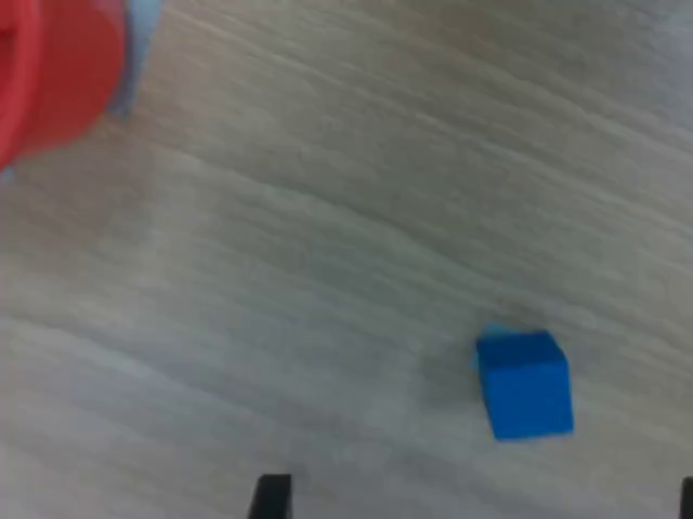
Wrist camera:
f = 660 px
From the camera, how far is the point at column 183, row 30? Tell me briefly.
Answer:
It's 8.3 inches away.
Is the point at column 603, row 410 in excess of 6 inches from the lens?
Answer:
yes
What distance separates the point at column 159, row 223 from the point at column 59, row 253? Tell me briefly.
Answer:
1.5 inches or so.
How far away from the viewer does the point at column 284, row 187 sit? Tell me briefly.
Answer:
I'd say 8.8 inches.
Please report the distance between the lens and the point at column 530, row 124. Tell me briefly.
Answer:
It's 8.4 inches away.
How far is the point at column 358, row 300 from where the picture was taken? Tell me briefly.
Answer:
I'd say 9.1 inches.
Report the depth value at the point at column 59, row 253. Tell me briefly.
Answer:
It's roughly 9.3 inches from the lens.
